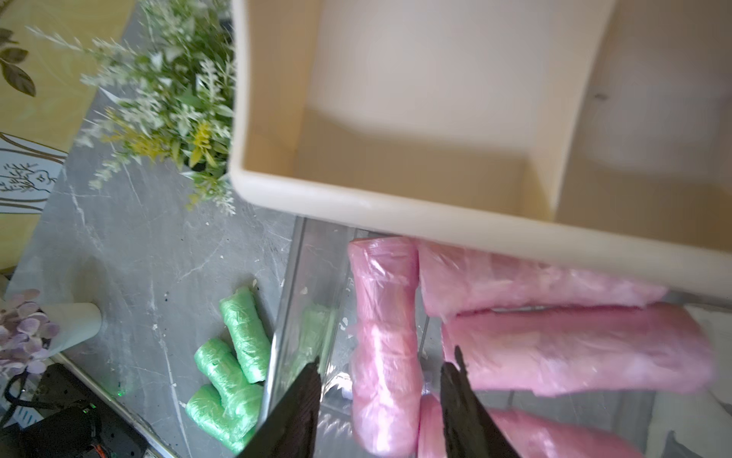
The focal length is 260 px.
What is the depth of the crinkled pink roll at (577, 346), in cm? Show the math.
True span ≈ 3.4 cm
Opposite edges: (577, 308), (579, 391)
Span in pixels = √((579 − 577)² + (391 − 308)²) = 83 px
Depth = focal length × true span ÷ span in pixels = 260 × 3.4 ÷ 83 = 10.7 cm
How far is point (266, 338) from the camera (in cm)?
33.1
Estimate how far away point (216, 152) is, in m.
0.187
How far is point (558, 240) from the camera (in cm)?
6.0
